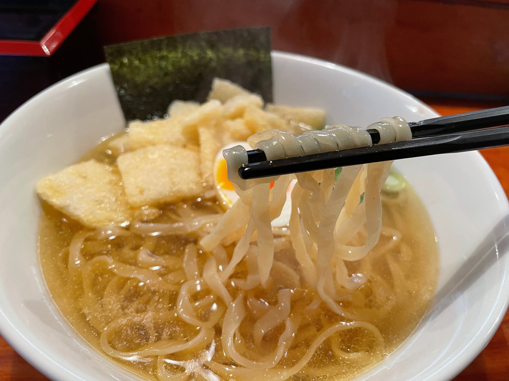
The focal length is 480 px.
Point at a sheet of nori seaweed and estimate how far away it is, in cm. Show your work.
Position in the image: (188, 68)
Edge pixels: (113, 80), (269, 52)
Apparent size = √((269 - 113)² + (80 - 52)²) = 158 px
Actual size ≈ 8.3 cm
Distance = focal length · actual size / apparent size = 480 · 8.3 / 158 = 25.2 cm
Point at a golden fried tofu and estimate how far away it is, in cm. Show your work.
Position in the image: (87, 193)
Edge pixels: (39, 180), (128, 206)
Apparent size = √((128 - 39)² + (206 - 180)²) = 93 px
Actual size ≈ 3.9 cm
Distance = focal length · actual size / apparent size = 480 · 3.9 / 93 = 20.1 cm
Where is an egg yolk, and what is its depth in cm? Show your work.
Position in the image: (224, 176)
Edge pixels: (215, 172), (271, 188)
Apparent size = √((271 - 215)² + (188 - 172)²) = 58 px
Actual size ≈ 2.7 cm
Distance = focal length · actual size / apparent size = 480 · 2.7 / 58 = 22.3 cm
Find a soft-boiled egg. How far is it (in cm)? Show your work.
Position in the image: (230, 191)
Edge pixels: (213, 166), (289, 219)
Apparent size = √((289 - 213)² + (219 - 166)²) = 93 px
Actual size ≈ 4.2 cm
Distance = focal length · actual size / apparent size = 480 · 4.2 / 93 = 21.7 cm
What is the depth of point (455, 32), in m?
0.27
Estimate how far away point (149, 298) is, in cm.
18.1
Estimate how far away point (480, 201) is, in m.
0.18
